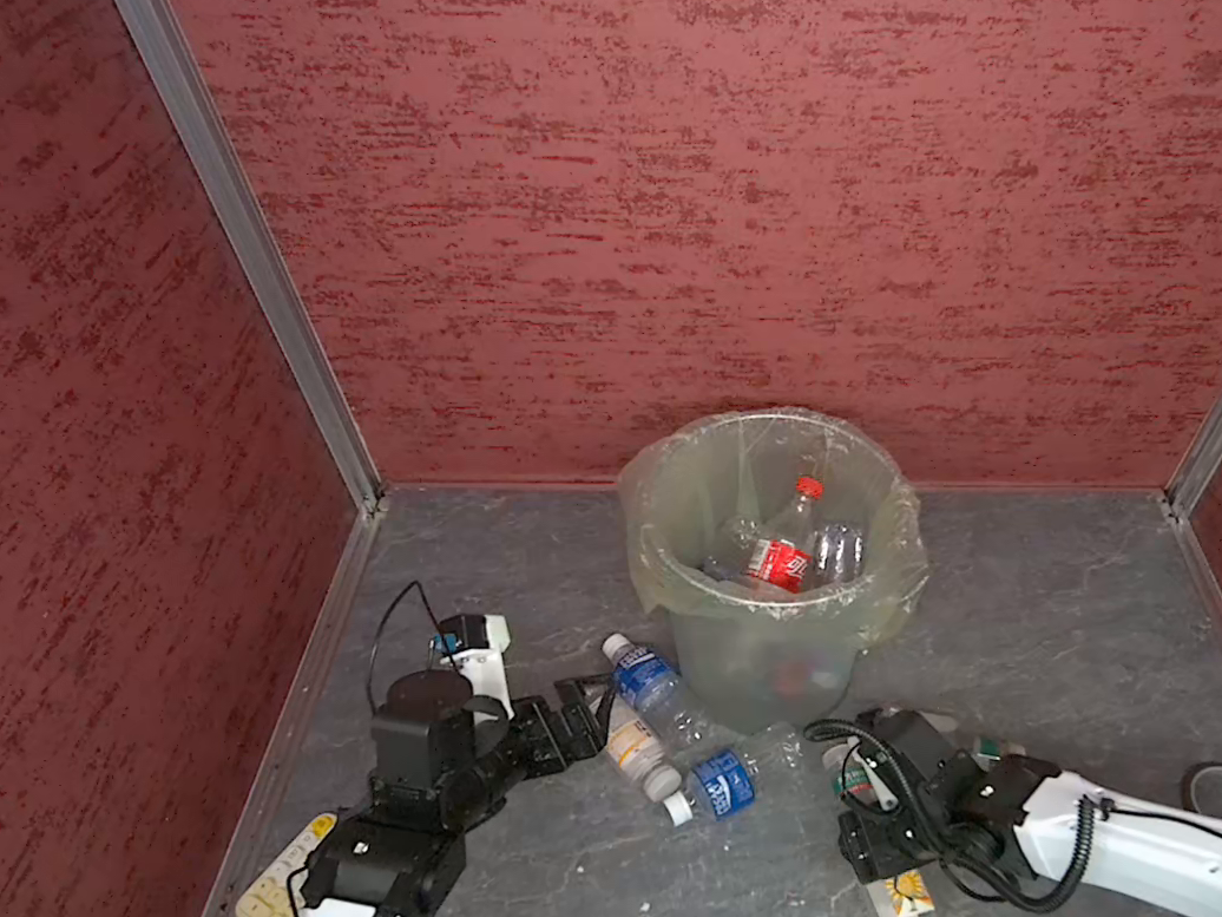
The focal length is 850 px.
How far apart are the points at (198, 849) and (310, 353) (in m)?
0.59
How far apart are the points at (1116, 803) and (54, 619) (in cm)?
83.6
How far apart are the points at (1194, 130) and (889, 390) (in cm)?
42.6
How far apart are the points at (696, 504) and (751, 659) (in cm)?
18.1
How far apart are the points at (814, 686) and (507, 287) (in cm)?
59.2
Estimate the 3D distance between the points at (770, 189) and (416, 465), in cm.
66.5
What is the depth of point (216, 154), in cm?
87.7
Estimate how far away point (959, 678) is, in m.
1.04
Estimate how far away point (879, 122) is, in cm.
86.0
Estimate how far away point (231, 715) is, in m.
0.96
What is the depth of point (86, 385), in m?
0.74
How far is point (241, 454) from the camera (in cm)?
97.2
